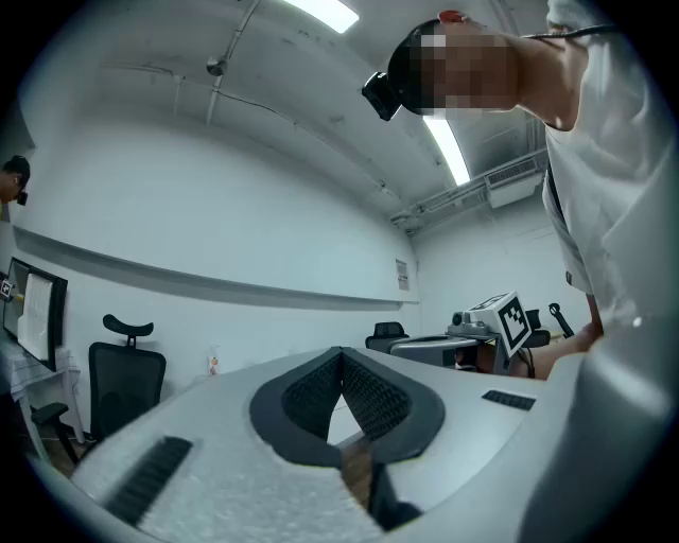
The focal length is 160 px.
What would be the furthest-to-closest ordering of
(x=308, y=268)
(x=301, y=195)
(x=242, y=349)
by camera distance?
(x=301, y=195) > (x=308, y=268) > (x=242, y=349)

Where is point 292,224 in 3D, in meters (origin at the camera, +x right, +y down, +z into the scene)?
(-0.456, -0.463, 1.522)

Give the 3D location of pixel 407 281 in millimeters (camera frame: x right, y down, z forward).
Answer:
(1266, 193, 2792)

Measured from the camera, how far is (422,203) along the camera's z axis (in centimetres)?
234.3

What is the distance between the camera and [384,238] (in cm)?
260.7

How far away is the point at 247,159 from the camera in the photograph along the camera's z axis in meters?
1.323

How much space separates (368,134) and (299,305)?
7.094ft

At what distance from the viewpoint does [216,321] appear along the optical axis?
40.90 inches

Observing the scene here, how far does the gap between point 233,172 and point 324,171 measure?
3.871ft

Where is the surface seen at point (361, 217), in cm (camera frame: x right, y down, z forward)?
(33.9, -79.4, 231.8)

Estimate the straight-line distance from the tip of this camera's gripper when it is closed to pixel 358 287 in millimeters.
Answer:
1814

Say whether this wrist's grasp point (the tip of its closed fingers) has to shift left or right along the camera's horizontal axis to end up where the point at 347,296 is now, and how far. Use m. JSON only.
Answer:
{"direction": "right", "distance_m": 0.092}

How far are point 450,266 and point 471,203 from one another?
1288 millimetres

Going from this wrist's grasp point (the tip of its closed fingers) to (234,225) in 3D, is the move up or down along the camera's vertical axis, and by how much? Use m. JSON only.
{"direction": "up", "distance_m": 0.427}

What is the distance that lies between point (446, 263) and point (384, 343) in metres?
2.084

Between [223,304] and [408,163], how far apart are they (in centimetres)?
278.9

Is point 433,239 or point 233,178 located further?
point 433,239

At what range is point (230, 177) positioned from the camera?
1.185 metres

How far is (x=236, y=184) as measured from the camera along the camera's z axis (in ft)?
3.983

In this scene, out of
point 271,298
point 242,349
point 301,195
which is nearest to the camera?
point 242,349

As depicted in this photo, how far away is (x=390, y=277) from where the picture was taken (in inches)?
96.00

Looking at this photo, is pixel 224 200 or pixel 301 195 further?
pixel 301 195

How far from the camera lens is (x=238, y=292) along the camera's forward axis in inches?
47.27

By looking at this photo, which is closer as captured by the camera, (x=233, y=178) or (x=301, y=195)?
(x=233, y=178)

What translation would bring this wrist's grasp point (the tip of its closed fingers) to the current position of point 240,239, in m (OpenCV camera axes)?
(-0.799, -0.311, 1.059)

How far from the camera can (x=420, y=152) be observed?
1763mm

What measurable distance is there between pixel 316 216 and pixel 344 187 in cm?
88.0
